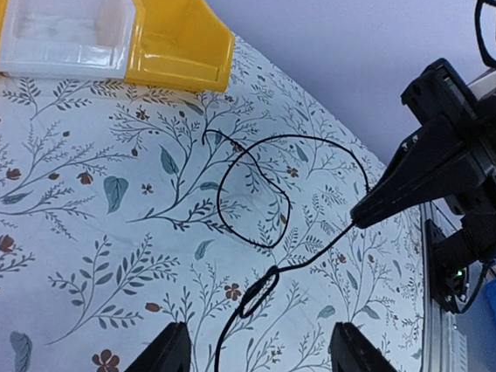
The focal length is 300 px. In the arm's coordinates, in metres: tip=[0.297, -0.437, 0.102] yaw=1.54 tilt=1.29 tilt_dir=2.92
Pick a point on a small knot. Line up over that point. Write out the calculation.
Small knot: at (258, 296)
Where the gripper would land: (173, 368)
Error right in the picture ≈ 0.059 m
Error up in the picture ≈ 0.065 m
Picture right, in the arm's axes = (cos(yaw), sin(yaw)) = (cos(1.54), sin(1.54)) = (0.031, 1.000)
Picture up, in the arm's axes = (-sin(yaw), cos(yaw)) = (-1.000, 0.031)
Move = error right × picture right + error up × picture up = 0.059 × (0.031, 1.000) + 0.065 × (-1.000, 0.031) = (-0.063, 0.061) m
Goal = tip + move = (0.297, -0.437) + (-0.063, 0.061) = (0.234, -0.376) m
Distance to move = √((-0.063)² + 0.061²) = 0.088 m
Lined up already (within 0.02 m)? 0.088 ≥ 0.02, so no
